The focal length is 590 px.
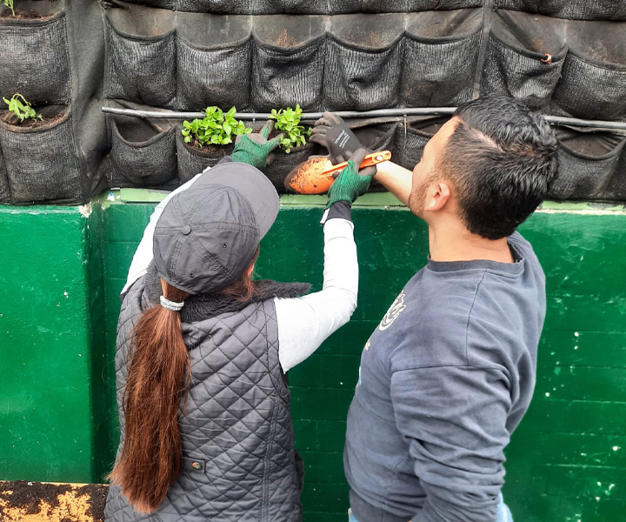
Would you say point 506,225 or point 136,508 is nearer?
point 506,225

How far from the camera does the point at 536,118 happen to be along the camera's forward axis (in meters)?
1.54

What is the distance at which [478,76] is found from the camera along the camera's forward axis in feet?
7.79

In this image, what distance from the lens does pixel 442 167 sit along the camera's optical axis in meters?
1.60

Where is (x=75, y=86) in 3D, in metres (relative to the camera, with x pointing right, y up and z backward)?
(-0.94, 0.69, -2.33)

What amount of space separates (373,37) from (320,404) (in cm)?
174

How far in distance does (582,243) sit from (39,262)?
2.44 metres

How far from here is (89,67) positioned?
2.36m

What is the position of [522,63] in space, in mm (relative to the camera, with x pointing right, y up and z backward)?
(805, 759, -2256)

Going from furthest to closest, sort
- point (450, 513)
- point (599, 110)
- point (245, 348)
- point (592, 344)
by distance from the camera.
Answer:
1. point (592, 344)
2. point (599, 110)
3. point (245, 348)
4. point (450, 513)

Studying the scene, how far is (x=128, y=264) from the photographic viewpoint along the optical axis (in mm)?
2736

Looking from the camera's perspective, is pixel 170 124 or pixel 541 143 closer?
pixel 541 143

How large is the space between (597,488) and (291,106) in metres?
2.51

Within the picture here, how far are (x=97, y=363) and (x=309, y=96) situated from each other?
5.23 ft

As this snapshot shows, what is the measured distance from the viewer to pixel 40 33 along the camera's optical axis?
2.18 meters

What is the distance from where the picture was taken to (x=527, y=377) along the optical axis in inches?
65.9

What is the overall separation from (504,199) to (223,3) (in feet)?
4.62

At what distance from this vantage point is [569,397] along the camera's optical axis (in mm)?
2914

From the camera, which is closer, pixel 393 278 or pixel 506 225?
pixel 506 225

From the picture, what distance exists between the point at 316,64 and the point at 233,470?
1.52 metres

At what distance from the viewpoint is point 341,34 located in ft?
7.57

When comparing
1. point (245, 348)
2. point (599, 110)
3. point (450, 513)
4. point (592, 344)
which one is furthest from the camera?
point (592, 344)

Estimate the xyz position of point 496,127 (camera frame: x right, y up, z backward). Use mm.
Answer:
(469, 341, -1501)
